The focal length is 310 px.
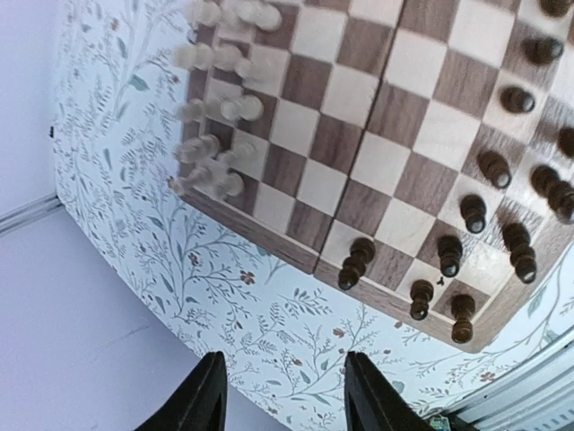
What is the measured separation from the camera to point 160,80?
26.4 cm

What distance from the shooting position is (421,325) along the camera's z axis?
0.194 m

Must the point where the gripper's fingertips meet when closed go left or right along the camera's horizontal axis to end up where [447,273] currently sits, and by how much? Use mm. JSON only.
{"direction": "right", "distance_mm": 87}

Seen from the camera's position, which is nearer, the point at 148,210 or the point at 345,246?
the point at 345,246

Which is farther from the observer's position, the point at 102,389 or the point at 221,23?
the point at 102,389

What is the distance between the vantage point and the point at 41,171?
19.45 inches

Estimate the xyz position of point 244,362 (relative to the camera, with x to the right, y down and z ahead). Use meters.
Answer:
(-0.053, 0.200, 0.370)

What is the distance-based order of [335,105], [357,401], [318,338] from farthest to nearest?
1. [318,338]
2. [335,105]
3. [357,401]

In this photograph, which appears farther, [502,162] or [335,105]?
[335,105]

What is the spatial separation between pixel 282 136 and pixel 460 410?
31.3cm

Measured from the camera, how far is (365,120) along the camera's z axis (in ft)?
0.539

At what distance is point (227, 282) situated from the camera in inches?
12.60

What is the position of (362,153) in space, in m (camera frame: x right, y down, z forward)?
(0.046, -0.033, 0.172)

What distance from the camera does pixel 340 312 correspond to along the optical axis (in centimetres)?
25.8

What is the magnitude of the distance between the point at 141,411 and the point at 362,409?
467mm

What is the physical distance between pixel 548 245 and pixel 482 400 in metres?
0.188

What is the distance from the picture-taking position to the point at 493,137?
0.132 meters

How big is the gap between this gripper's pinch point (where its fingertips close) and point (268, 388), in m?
0.335

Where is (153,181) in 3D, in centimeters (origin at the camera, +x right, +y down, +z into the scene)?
(-14.7, -3.3, 32.3)

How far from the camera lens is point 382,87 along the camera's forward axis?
0.153 meters

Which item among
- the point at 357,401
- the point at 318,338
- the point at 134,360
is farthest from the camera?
the point at 134,360

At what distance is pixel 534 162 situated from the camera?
12.4 centimetres

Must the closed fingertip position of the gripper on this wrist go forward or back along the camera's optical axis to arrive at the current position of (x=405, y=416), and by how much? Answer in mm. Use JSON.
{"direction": "back", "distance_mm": 37}

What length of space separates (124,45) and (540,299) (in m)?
0.453

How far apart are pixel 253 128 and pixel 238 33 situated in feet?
0.222

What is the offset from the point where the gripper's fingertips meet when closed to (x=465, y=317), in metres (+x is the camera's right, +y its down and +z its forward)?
(0.110, 0.013, 0.062)

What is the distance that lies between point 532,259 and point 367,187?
0.103 meters
